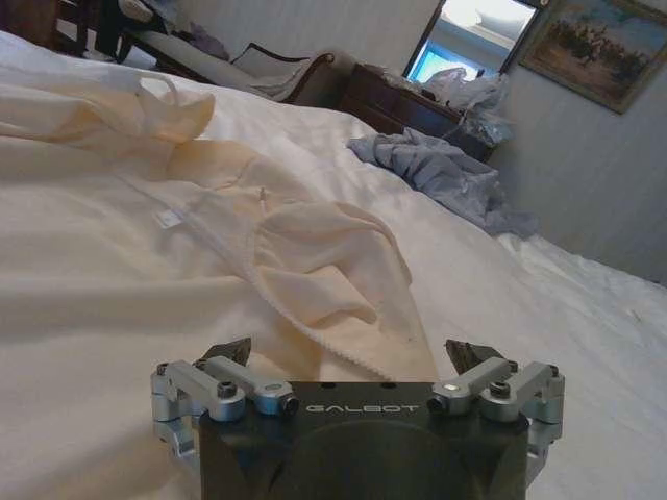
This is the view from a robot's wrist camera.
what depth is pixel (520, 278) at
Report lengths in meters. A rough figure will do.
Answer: 0.66 meters.
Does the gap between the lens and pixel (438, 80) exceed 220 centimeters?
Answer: Yes.
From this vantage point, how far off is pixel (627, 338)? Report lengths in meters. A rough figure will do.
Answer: 0.61 meters.
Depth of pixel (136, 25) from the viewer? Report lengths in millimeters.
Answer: 3231 millimeters.
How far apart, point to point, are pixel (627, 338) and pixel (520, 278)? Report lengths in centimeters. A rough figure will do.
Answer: 17 centimeters.
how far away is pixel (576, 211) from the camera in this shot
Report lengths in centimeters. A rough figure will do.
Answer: 306 centimeters.
